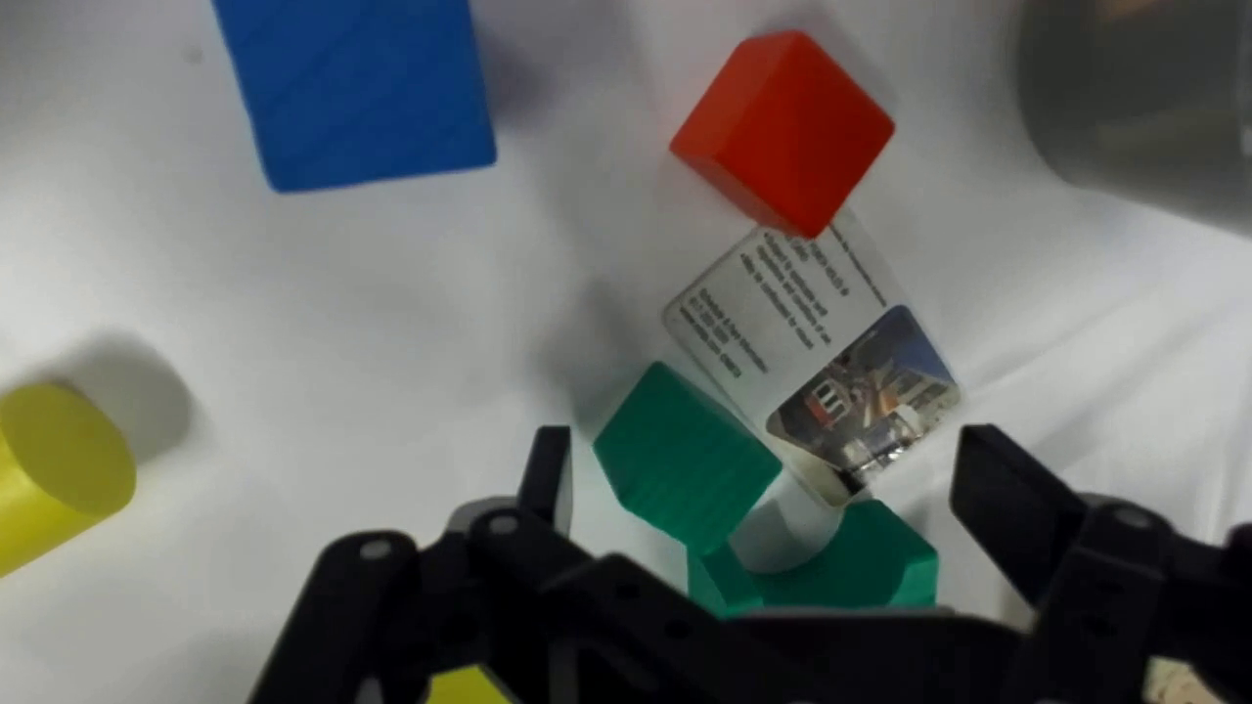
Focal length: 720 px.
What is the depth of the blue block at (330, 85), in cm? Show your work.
Actual size ≈ 3.0 cm
Opposite edges: (242, 98), (481, 65)
Size in pixels = √((481 − 242)² + (98 − 65)²) = 241 px
Depth = focal length × actual size ÷ size in pixels = 720 × 3.0 ÷ 241 = 9.0 cm
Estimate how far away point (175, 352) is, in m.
0.152
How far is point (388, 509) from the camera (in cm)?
17.6
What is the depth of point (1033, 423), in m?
0.217
